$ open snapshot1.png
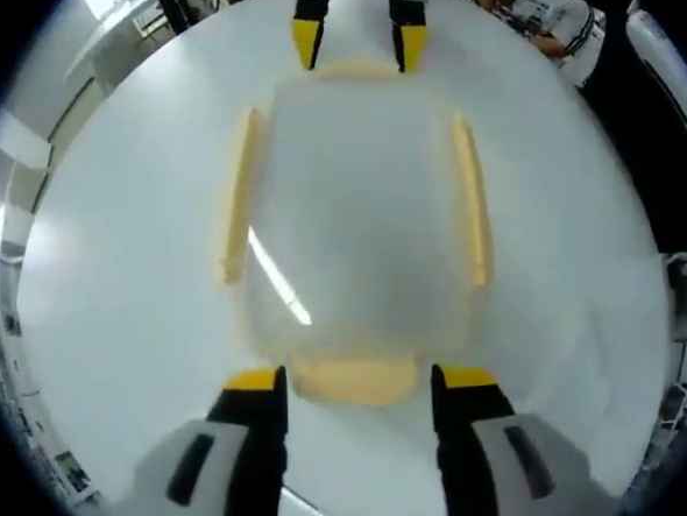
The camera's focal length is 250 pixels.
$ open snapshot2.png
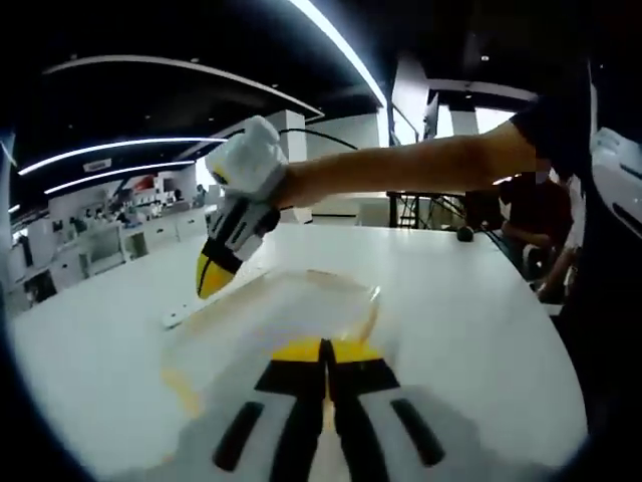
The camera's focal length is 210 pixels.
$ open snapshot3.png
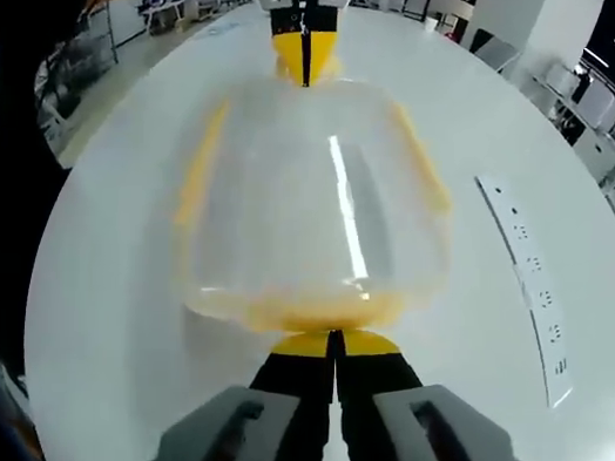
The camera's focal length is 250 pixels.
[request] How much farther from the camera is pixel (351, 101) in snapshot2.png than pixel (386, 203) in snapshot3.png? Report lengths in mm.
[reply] 3879 mm
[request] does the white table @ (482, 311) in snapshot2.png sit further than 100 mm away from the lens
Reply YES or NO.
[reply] YES
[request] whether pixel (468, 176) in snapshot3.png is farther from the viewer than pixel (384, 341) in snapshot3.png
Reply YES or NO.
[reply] YES
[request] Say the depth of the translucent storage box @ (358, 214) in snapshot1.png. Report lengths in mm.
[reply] 147 mm
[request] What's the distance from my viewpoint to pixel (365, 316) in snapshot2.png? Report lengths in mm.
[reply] 288 mm
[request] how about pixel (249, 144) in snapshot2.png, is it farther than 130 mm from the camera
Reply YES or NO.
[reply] YES
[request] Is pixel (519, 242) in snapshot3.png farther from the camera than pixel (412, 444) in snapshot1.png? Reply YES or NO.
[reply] YES
